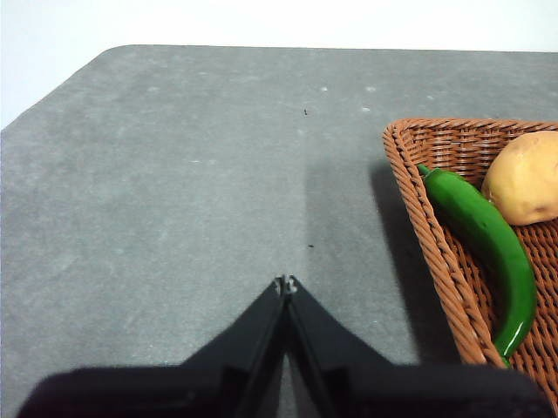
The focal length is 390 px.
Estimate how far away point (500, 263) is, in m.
0.244
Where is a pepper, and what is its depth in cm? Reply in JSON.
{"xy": [488, 244], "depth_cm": 25.6}
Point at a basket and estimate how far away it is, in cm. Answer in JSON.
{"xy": [418, 226], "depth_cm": 22.7}
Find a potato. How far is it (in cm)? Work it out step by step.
Location: (526, 177)
Edge pixels: (519, 136), (519, 225)
Span in pixels = 225 - 136 = 89 px
True span ~ 6.8 cm
Distance = focal length * true span / span in pixels = 390 * 6.8 / 89 = 29.8 cm
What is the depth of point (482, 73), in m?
0.612
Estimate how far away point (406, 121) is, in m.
0.332
